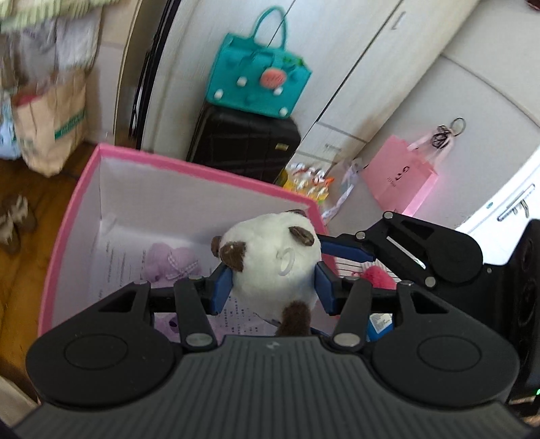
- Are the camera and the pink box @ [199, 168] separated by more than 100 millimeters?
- yes
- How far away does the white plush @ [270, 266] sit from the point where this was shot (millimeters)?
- Depth: 134 millimeters.
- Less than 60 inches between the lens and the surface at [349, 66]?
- yes
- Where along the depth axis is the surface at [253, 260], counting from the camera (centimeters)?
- Looks like 13.6 centimeters.
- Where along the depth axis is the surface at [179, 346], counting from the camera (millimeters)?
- Estimated at 57 millimeters.
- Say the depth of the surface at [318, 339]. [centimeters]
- The surface at [318, 339] sits about 6.1 centimeters away.
